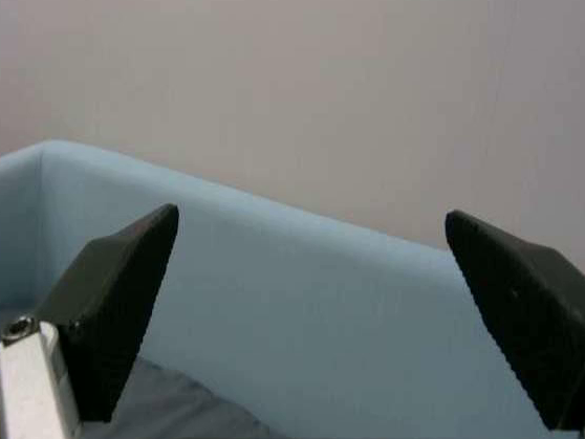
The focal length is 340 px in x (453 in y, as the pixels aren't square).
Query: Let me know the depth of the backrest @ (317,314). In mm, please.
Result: 393 millimetres.
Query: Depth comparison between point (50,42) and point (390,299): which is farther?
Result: Point (50,42).
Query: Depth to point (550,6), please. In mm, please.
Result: 393 millimetres.
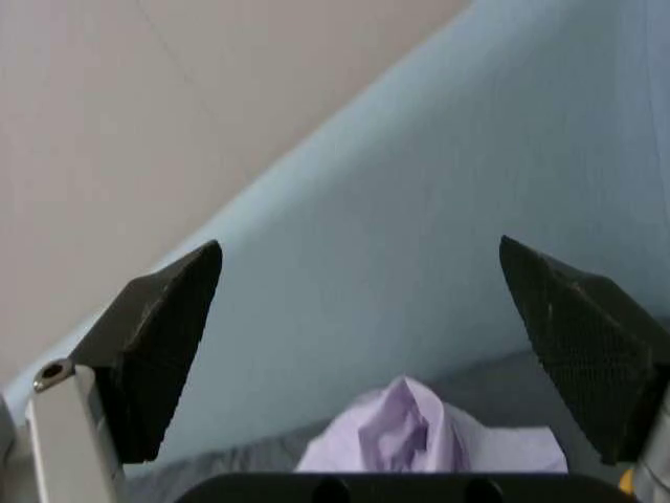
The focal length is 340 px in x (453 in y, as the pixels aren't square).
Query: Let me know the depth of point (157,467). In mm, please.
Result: 963 millimetres.
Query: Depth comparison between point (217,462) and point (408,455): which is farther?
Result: Point (217,462).
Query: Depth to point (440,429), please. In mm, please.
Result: 381 millimetres.
